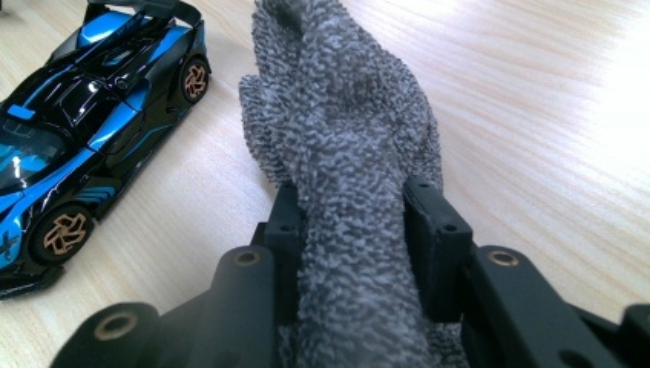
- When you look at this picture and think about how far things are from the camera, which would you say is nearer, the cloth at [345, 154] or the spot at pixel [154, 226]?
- the cloth at [345, 154]
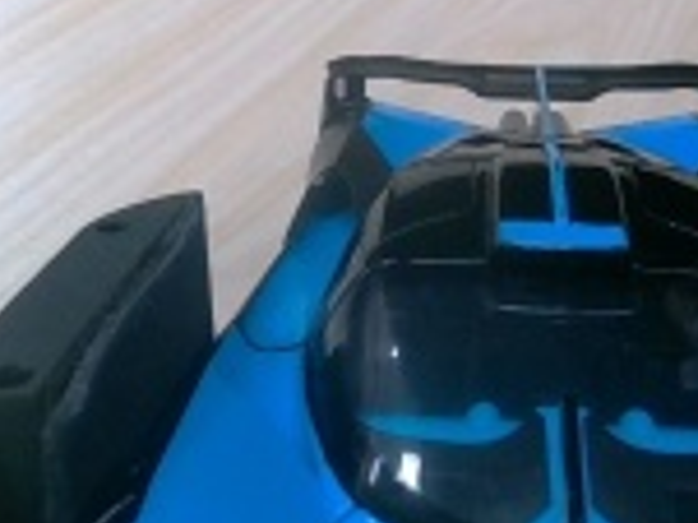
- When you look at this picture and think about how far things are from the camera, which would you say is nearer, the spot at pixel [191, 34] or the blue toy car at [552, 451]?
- the blue toy car at [552, 451]
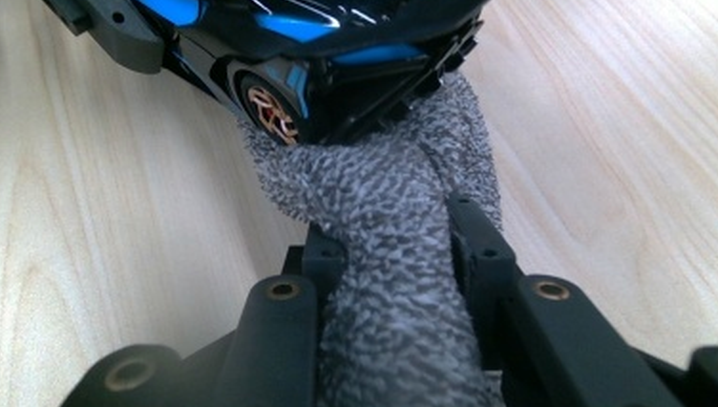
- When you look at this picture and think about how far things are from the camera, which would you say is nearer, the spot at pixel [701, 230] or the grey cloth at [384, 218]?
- the grey cloth at [384, 218]
